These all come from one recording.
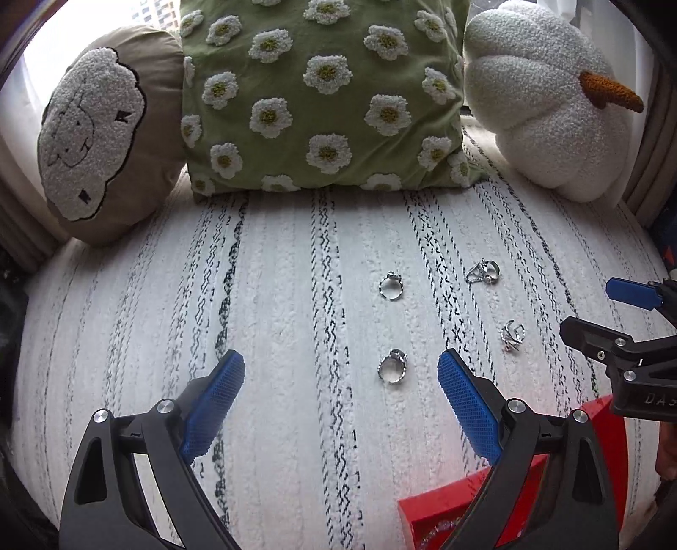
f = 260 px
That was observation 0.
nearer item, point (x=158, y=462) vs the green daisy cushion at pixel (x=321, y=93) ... point (x=158, y=462)
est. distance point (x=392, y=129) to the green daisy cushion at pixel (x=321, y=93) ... 7.9 cm
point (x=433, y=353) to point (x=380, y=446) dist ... 8.5 cm
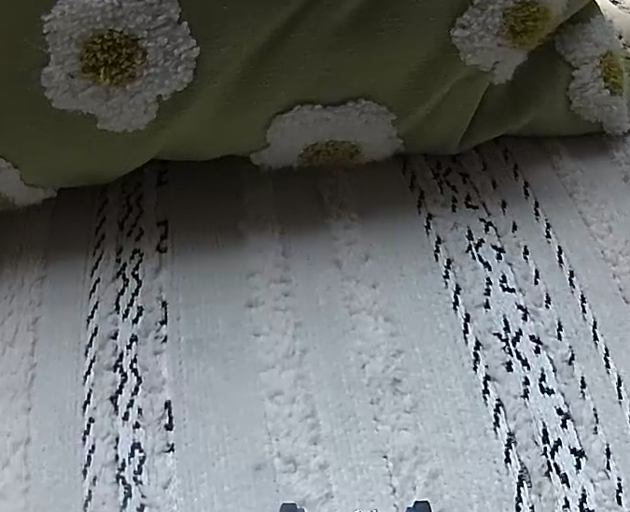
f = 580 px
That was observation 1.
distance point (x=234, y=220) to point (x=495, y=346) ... 9.0 cm
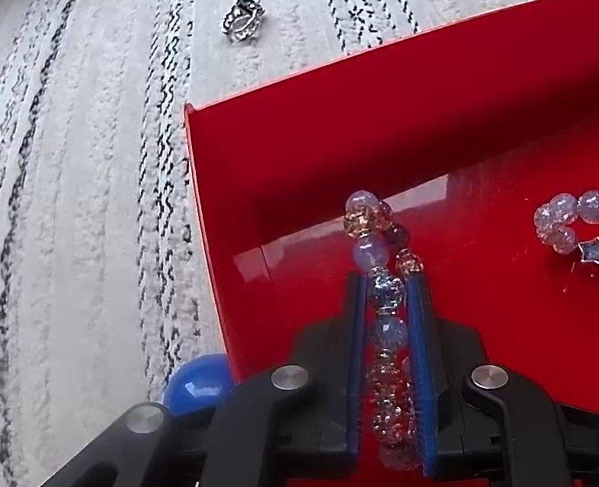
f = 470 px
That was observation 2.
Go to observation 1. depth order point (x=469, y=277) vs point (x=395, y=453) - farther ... point (x=469, y=277)
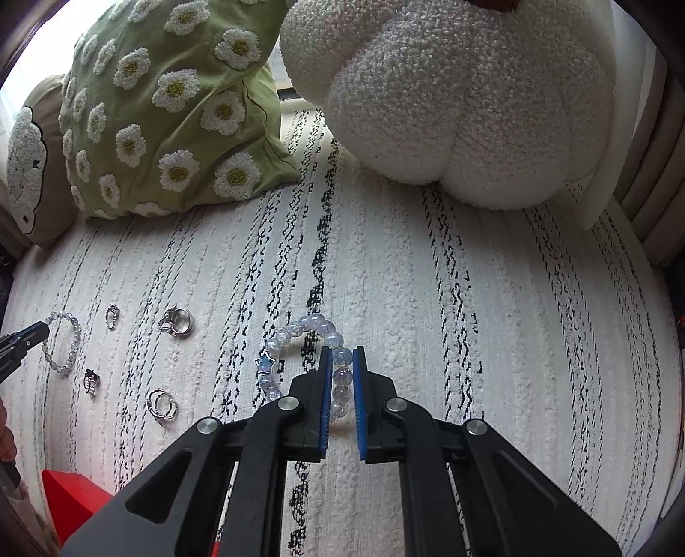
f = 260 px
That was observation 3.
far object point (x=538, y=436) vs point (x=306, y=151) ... point (x=306, y=151)
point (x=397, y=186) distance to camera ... 22.8 cm
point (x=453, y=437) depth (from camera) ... 6.5 cm
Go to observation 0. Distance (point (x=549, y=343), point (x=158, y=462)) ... 28.9 cm
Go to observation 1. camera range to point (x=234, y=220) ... 18.5 cm
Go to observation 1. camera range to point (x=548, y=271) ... 16.4 cm
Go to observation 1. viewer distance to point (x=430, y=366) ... 14.6 cm
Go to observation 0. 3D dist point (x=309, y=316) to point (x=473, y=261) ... 16.9 cm
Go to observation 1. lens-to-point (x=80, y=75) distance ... 15.0 cm
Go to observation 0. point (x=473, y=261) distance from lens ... 23.6 cm
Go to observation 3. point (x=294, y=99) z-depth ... 30.9 cm
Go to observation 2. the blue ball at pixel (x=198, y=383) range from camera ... 11.7 cm
